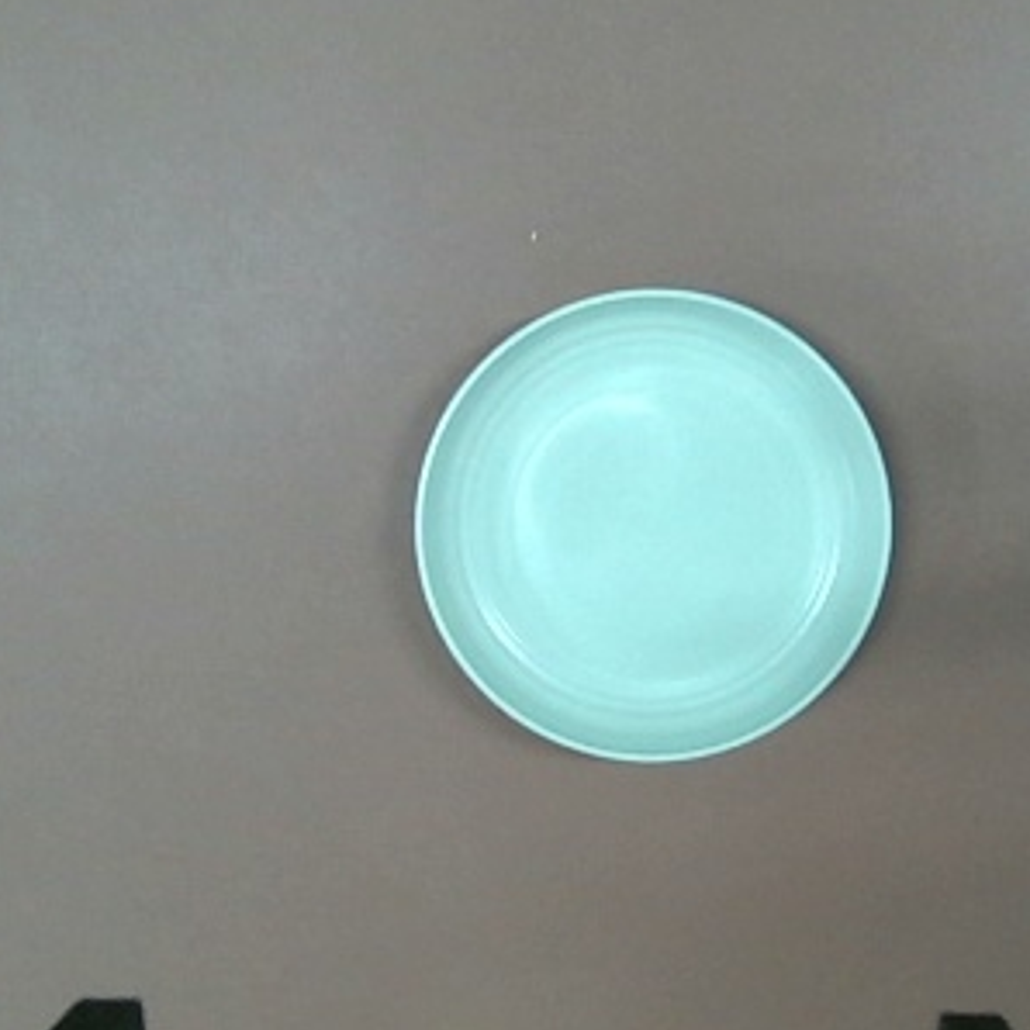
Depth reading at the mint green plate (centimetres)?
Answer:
The camera is 54.3 cm from the mint green plate.
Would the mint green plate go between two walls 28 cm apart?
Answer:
yes
